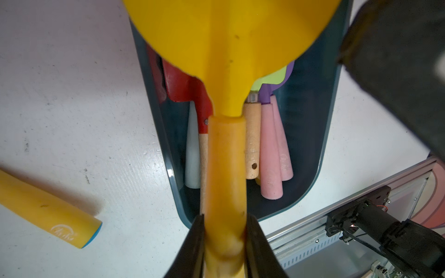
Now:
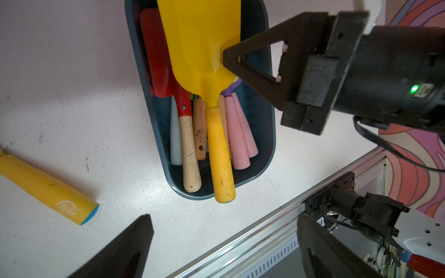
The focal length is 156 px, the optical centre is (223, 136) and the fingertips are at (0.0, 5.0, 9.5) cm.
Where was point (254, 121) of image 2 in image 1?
[293, 134]
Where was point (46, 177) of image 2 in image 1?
[37, 193]
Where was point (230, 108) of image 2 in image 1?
[267, 120]
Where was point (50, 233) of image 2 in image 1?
[53, 243]
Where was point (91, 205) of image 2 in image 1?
[93, 225]
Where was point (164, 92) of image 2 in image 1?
[181, 96]
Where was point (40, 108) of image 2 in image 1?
[20, 110]
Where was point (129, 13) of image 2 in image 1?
out of view
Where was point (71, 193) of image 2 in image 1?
[68, 214]
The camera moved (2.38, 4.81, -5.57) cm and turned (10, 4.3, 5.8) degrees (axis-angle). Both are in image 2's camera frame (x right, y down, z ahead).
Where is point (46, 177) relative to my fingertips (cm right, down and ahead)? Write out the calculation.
In image 1: (37, 193)
Lens distortion: small
Corrected for the turn = (37, 193) rotated by (-10, -4.3, -5.8) degrees = (-7, 259)
Disparity in y = 259 − 177 = 82 px
Pixels from centre = 259 − 136 = 123 px
Depth = (focal length × move down − pixels from centre × move ahead) ÷ disparity = (156 × 4.81 − 123 × (-5.57)) ÷ 82 = (750.36 − (-685.11)) ÷ 82 = 1435.47 ÷ 82 = 17.5 cm
Right of the camera ≈ -20.0 cm
Down from the camera ≈ 4.3 cm
Offset = (right, down, depth) − fingertips = (-20.0, 4.3, 17.5) − (0.0, 5.0, 9.5) = (-20.0, -0.7, 8.0) cm
Between the fingers? no
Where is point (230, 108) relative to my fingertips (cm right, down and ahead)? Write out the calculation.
In image 1: (267, 120)
Lens distortion: small
Corrected for the turn = (267, 120) rotated by (-10, -4.3, -5.8) degrees = (254, 144)
Disparity in y = 144 − 108 = 36 px
Pixels from centre = 144 − 136 = 8 px
Depth = (focal length × move down − pixels from centre × move ahead) ÷ disparity = (156 × 4.81 − 8 × (-5.57)) ÷ 36 = (750.36 − (-44.56)) ÷ 36 = 794.92 ÷ 36 = 22.1 cm
Right of the camera ≈ 1.1 cm
Down from the camera ≈ -3.8 cm
Offset = (right, down, depth) − fingertips = (1.1, -3.8, 22.1) − (0.0, 5.0, 9.5) = (1.1, -8.8, 12.6) cm
Between the fingers? no
